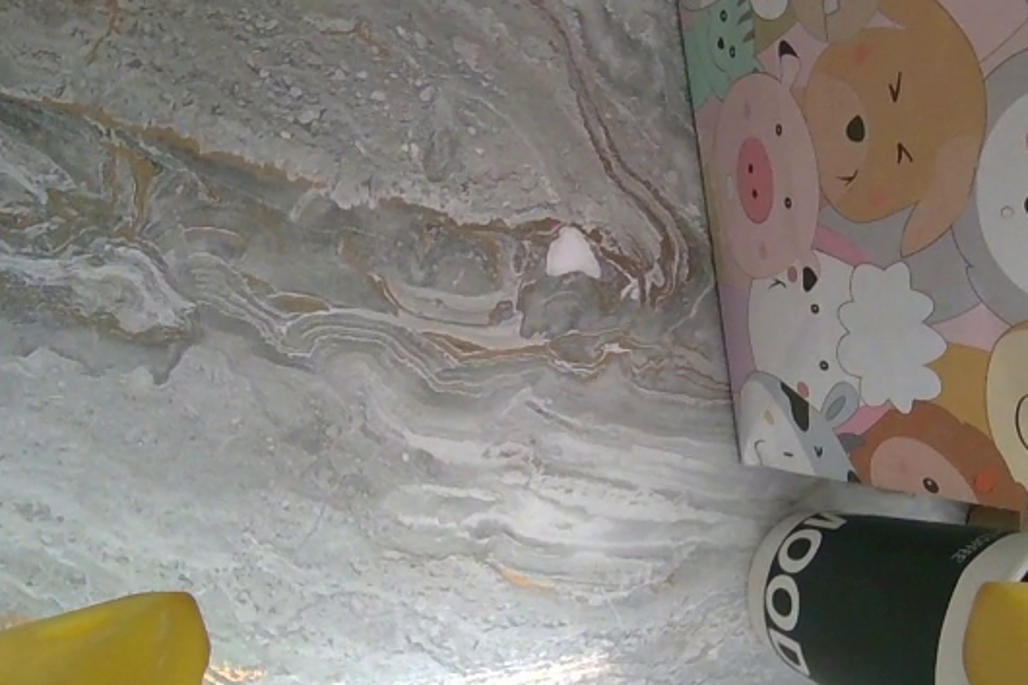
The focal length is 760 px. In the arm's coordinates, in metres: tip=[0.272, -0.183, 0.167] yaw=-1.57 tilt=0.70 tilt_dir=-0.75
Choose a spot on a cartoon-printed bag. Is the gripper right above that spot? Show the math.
Cartoon-printed bag: pixel (933, 63)
Where the gripper would land: (323, 483)
Error right in the picture ≈ 0.125 m
Error up in the picture ≈ 0.111 m
Picture right, in the arm's axes = (cos(yaw), sin(yaw)) = (cos(-1.57), sin(-1.57)) = (0.001, -1.000)
Picture up, in the arm's axes = (-sin(yaw), cos(yaw)) = (1.000, 0.001)
Move = error right · picture right + error up · picture up = 0.125 · (0.001, -1.000) + 0.111 · (1.000, 0.001) = (0.111, -0.125) m
New position = tip + move = (0.272, -0.183) + (0.111, -0.125) = (0.383, -0.308) m
Length of the move = √(0.111² + (-0.125)²) = 0.167 m
Lined up (within 0.02 m)? 0.167 ≥ 0.02, so no
